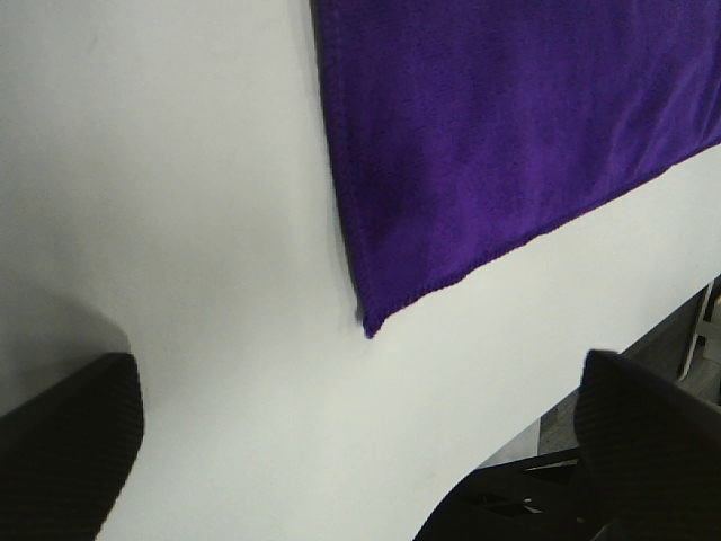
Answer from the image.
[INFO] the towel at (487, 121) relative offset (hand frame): 2 inches right, 2 inches up, 3 inches forward
